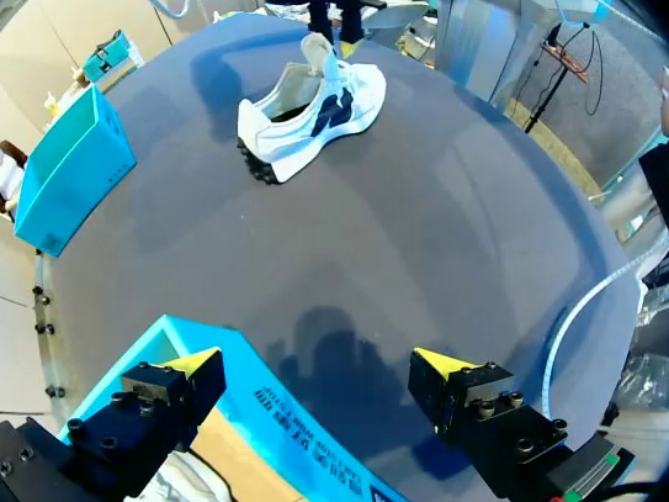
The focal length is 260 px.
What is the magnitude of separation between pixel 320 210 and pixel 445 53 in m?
0.812

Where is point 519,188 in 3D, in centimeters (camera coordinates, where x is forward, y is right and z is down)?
(35.6, 31.9, -10.7)

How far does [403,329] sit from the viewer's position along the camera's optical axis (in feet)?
0.938

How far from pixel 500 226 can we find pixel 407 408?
0.926 ft

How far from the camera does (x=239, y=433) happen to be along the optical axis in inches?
4.96

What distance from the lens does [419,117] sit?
407 mm

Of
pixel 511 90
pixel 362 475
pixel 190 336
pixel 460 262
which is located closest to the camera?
pixel 190 336

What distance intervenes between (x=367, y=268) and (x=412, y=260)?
0.188ft

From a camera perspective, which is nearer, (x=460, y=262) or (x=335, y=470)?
(x=335, y=470)

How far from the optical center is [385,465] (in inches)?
8.90

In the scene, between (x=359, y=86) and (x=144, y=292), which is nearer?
(x=144, y=292)

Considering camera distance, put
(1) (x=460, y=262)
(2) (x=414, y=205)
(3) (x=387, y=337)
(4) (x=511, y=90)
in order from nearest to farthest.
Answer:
(3) (x=387, y=337)
(1) (x=460, y=262)
(2) (x=414, y=205)
(4) (x=511, y=90)

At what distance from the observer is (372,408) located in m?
0.254

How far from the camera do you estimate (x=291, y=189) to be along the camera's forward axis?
1.165 ft

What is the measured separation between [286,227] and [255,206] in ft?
0.189

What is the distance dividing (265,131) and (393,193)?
188 mm

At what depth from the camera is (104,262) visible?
32.4cm

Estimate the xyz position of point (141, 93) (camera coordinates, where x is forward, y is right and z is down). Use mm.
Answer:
(513, -572, -483)

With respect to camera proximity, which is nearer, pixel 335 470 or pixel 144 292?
pixel 335 470

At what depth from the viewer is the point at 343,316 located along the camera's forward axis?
29.3 cm

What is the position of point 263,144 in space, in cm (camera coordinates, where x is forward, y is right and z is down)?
(29.6, -8.7, -13.2)

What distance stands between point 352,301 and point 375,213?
0.389 ft

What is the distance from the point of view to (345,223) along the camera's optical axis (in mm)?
334
